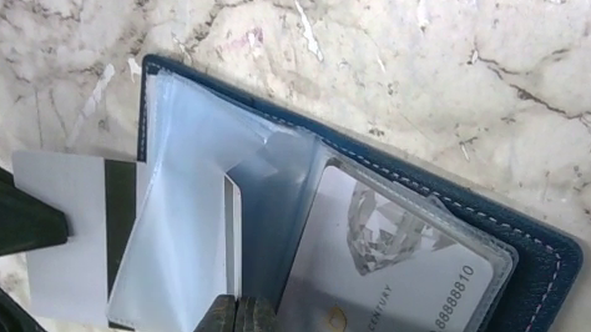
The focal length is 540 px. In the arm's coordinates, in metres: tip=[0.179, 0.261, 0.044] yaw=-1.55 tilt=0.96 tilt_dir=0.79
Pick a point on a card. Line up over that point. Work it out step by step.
Card: pixel (389, 287)
Spot straight below the gripper: (293, 289)
Error right in the image ≈ 0.033 m
Error up in the image ≈ 0.009 m
Image right, in the arm's axes = (cos(yaw), sin(yaw)) = (cos(-1.55), sin(-1.55)) = (0.021, -1.000)
Image up, in the arm's axes = (-sin(yaw), cos(yaw)) = (1.000, 0.021)
Move = error right × image right + error up × image up = 0.033 × (0.021, -1.000) + 0.009 × (1.000, 0.021) = (0.010, -0.033) m
Goal = tip + move = (0.179, 0.261) + (0.010, -0.033) = (0.189, 0.228) m
Distance to move = √(0.010² + (-0.033)²) = 0.034 m
Lined up already (within 0.02 m)? 0.034 ≥ 0.02, so no
